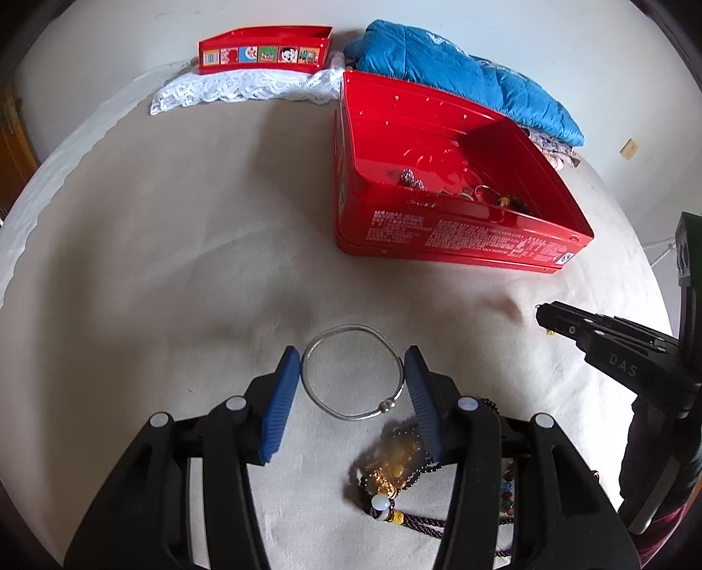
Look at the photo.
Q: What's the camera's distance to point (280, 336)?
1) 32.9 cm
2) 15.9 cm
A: 2
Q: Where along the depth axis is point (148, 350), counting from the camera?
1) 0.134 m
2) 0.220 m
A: 1
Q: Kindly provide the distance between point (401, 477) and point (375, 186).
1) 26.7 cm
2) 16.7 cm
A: 2
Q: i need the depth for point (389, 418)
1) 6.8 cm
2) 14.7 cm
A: 2
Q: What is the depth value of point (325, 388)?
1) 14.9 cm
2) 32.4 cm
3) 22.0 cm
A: 1
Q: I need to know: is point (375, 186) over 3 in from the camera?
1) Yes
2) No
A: 1
